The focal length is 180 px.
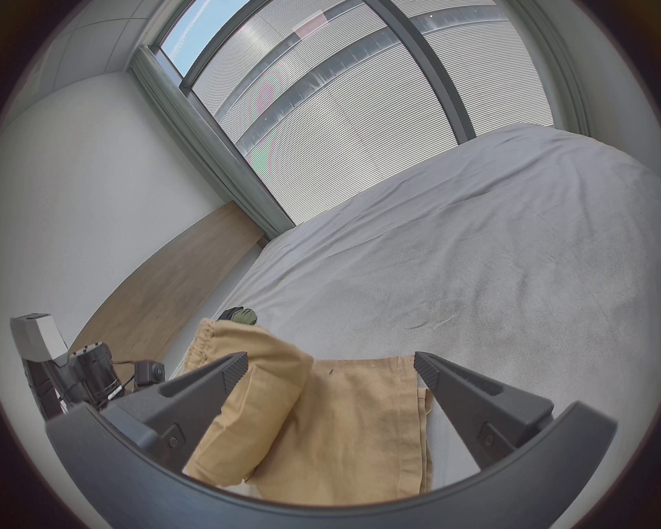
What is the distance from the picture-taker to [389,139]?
0.949m

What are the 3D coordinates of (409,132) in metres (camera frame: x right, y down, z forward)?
(0.492, -0.821, 0.893)

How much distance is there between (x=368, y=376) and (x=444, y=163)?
86.9 cm

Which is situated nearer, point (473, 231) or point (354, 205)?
point (473, 231)

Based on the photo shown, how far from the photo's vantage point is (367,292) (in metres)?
0.354

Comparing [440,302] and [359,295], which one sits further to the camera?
[359,295]

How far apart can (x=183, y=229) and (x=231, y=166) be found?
55.5cm

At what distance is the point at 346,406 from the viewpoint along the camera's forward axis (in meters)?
0.191

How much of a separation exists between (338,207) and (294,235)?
12.70 inches

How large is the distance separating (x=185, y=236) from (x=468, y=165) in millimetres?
1473

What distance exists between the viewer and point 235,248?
118.5 cm

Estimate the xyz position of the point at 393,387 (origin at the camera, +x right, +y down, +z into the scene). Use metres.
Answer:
(0.074, 0.142, 0.175)

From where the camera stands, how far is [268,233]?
142.6 cm

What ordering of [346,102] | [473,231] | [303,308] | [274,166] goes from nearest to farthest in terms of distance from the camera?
[473,231] < [303,308] < [346,102] < [274,166]

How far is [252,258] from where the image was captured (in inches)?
51.63

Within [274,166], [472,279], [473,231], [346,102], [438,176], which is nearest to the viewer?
[472,279]

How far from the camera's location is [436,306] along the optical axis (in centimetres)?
23.8

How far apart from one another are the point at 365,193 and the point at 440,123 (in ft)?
2.257

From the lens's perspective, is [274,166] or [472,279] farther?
[274,166]

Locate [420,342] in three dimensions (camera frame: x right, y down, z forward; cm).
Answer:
(12.2, 10.5, 21.4)

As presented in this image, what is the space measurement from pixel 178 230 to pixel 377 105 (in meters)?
1.479

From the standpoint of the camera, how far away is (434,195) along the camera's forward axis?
482mm

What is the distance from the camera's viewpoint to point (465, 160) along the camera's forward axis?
0.537m
